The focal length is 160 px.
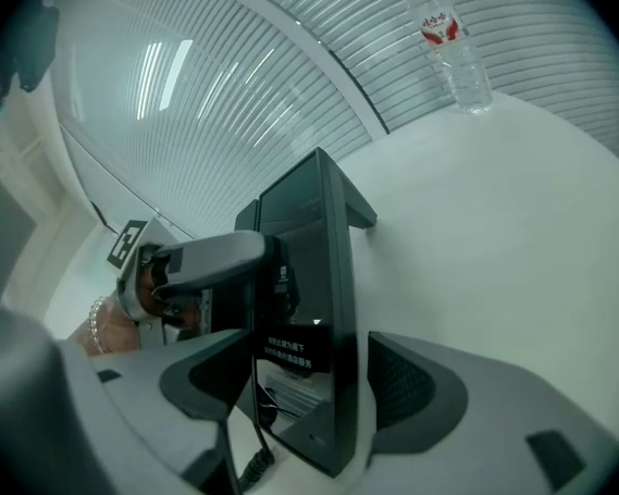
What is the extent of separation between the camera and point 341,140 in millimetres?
367

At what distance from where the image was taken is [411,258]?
0.137 metres

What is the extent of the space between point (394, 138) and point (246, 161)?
0.418 metres

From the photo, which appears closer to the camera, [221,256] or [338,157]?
[221,256]

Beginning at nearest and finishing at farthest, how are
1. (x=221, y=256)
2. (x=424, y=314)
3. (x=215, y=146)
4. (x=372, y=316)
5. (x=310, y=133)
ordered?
(x=221, y=256) → (x=424, y=314) → (x=372, y=316) → (x=310, y=133) → (x=215, y=146)

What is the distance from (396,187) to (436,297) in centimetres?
14.2

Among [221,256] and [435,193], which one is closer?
[221,256]

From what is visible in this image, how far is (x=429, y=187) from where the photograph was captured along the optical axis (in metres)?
0.153

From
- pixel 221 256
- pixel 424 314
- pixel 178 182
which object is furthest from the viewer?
pixel 178 182

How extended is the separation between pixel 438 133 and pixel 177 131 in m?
0.708

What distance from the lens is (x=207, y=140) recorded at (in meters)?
0.428

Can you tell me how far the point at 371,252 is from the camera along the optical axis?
0.171m

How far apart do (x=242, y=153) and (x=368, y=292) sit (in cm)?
52.0

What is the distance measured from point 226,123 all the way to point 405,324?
0.582 m

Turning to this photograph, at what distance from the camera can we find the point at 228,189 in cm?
57.4

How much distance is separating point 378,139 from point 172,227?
3.851ft

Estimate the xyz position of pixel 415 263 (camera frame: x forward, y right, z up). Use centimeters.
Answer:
(13.2, 9.5, -1.4)

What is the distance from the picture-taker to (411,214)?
15.5 centimetres

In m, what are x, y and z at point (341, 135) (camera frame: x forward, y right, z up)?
(0.356, 0.076, 0.273)

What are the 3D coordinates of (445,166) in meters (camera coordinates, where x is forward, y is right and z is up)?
(0.149, 0.157, 0.096)

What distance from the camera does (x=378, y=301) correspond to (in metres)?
0.139

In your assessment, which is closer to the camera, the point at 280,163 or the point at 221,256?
the point at 221,256

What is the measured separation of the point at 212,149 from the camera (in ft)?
1.480
